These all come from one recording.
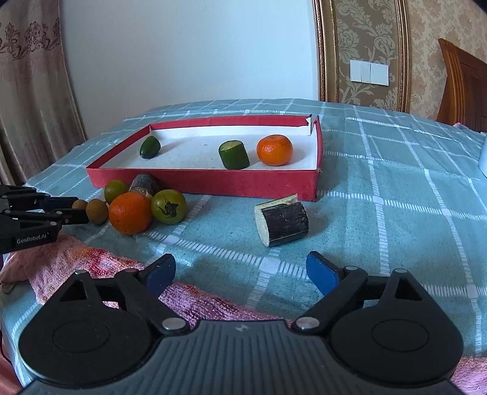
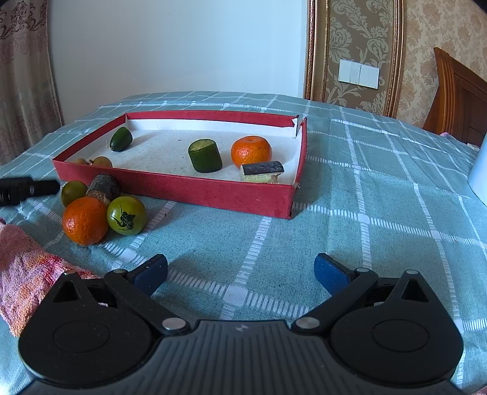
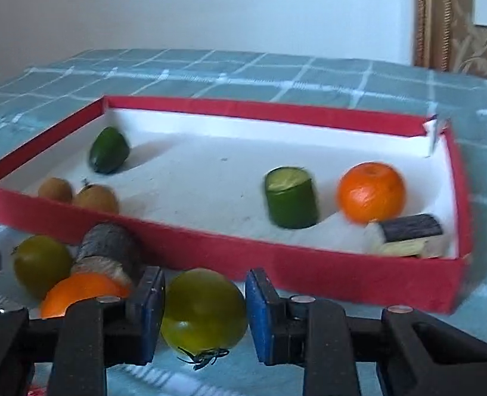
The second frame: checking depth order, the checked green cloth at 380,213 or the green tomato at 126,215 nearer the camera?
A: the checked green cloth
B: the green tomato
B
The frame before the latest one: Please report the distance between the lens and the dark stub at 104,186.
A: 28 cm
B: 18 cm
B
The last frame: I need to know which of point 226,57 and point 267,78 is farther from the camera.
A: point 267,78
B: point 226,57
B
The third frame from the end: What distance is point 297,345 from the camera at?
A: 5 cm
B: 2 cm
A
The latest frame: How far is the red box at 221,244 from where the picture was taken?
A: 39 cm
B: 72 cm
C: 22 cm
C
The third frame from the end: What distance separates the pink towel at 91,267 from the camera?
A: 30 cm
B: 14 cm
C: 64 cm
B
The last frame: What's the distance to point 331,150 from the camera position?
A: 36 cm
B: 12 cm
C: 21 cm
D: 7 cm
A
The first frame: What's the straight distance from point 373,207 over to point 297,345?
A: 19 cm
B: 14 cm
A
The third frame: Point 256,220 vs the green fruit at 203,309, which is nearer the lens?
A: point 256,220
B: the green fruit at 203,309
B
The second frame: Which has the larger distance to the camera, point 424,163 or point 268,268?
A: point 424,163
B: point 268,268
A
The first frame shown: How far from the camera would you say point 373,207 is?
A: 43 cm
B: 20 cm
B
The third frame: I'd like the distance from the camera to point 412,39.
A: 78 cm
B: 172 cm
A
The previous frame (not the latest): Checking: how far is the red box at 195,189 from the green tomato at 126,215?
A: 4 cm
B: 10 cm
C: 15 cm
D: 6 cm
D
